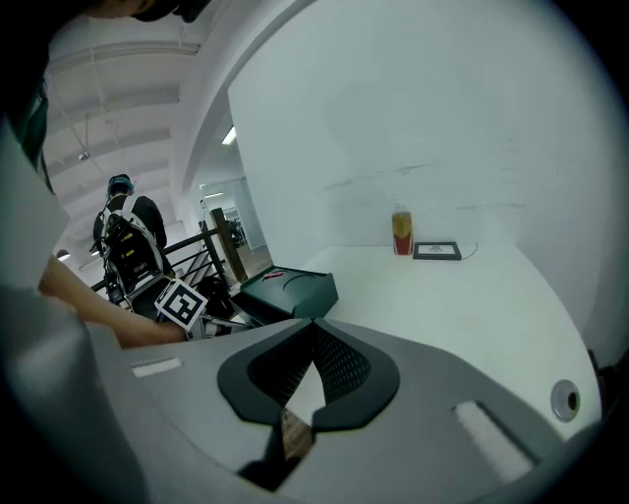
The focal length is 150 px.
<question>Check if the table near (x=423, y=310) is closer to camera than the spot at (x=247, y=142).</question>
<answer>Yes.</answer>
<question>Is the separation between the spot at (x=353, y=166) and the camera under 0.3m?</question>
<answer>No.</answer>
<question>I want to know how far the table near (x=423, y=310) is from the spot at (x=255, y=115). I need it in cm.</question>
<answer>Approx. 120.8cm.</answer>
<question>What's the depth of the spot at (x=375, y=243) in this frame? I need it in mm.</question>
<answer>Approx. 610mm.</answer>
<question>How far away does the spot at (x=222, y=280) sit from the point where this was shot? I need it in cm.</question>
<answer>Approx. 191.8cm.</answer>
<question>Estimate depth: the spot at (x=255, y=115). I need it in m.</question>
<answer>Approx. 0.703m.</answer>
